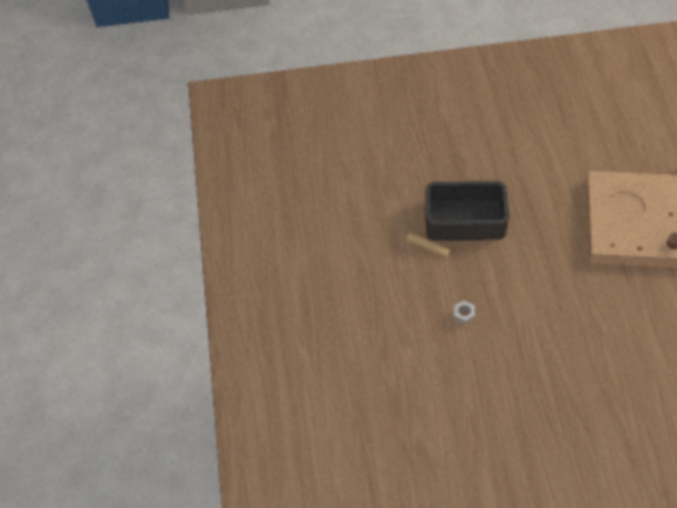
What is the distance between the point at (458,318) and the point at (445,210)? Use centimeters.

17.7

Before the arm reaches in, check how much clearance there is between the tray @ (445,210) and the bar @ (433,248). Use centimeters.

0.8

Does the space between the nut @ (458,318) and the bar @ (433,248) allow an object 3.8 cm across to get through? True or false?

True.

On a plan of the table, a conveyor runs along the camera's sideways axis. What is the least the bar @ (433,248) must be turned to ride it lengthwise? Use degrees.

31

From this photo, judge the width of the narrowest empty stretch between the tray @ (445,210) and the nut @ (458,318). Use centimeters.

10.3

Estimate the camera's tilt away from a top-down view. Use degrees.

35

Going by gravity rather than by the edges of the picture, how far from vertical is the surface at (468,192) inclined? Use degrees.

5

